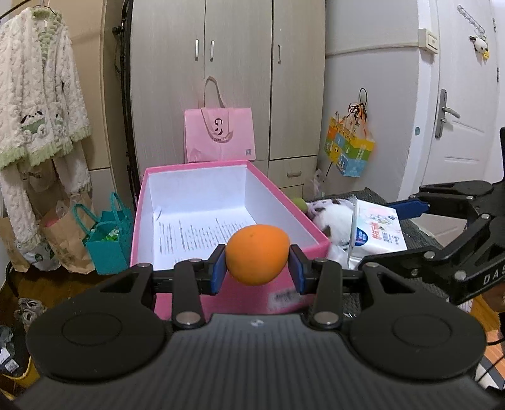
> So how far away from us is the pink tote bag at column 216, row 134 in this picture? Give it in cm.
102.3 centimeters
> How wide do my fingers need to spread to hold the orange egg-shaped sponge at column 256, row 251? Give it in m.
0.036 meters
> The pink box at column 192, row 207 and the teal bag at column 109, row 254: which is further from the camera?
The teal bag
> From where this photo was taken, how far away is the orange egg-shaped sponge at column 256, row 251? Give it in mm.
127 millimeters
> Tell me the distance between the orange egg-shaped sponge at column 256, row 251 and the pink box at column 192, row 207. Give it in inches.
14.8 inches
